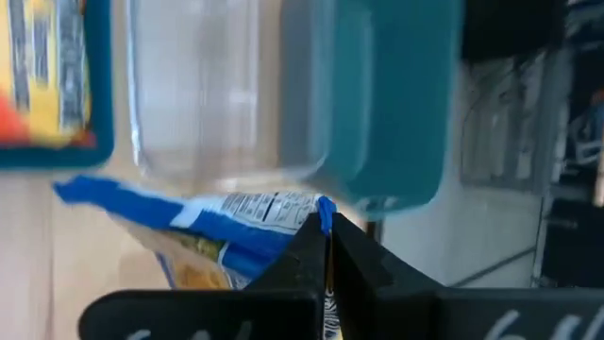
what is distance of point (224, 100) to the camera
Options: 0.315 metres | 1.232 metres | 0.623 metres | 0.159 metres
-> 0.315 metres
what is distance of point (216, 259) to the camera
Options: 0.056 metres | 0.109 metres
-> 0.109 metres
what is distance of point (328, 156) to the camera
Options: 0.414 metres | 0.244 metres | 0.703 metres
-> 0.414 metres
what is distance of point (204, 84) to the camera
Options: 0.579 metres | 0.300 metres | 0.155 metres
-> 0.300 metres
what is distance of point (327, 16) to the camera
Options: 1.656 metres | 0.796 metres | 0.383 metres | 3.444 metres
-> 0.383 metres
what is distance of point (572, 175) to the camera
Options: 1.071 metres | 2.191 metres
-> 2.191 metres
